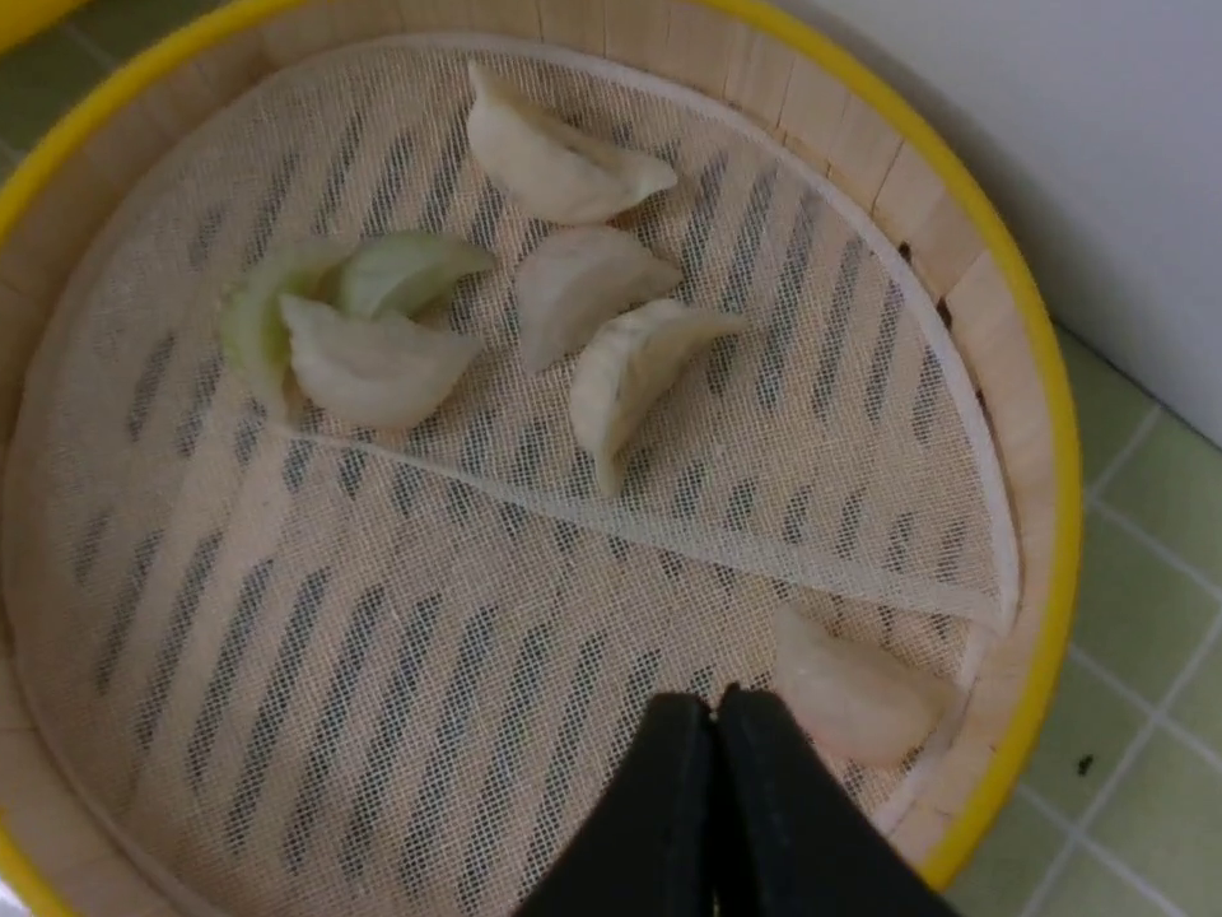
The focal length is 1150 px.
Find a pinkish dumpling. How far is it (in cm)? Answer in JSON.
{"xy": [857, 693], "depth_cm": 27.3}
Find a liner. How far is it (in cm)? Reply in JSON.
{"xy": [653, 535], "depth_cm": 28.4}
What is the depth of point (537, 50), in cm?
29.8
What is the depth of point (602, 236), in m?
0.295
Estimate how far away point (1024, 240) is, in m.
0.327
